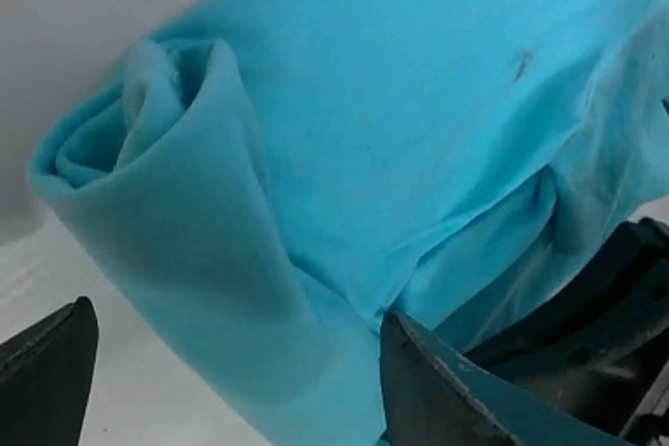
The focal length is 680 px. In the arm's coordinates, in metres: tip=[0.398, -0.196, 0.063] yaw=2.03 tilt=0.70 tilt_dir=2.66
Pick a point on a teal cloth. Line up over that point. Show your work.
Teal cloth: at (412, 121)
Going straight down, the gripper lands at: (203, 293)
Offset right in the picture ≈ 0.096 m
Offset up in the picture ≈ 0.016 m
Picture right, in the arm's axes = (cos(yaw), sin(yaw)) = (cos(2.03), sin(2.03)) = (-0.443, 0.896)
Picture up, in the arm's axes = (-sin(yaw), cos(yaw)) = (-0.896, -0.443)
Move = offset right × picture right + offset up × picture up = 0.096 × (-0.443, 0.896) + 0.016 × (-0.896, -0.443) = (-0.057, 0.079) m
New position = tip + move = (0.398, -0.196) + (-0.057, 0.079) = (0.341, -0.117) m
Distance to move = √((-0.057)² + 0.079²) = 0.097 m
Lined up before the move (within 0.02 m)? 0.097 ≥ 0.02, so no
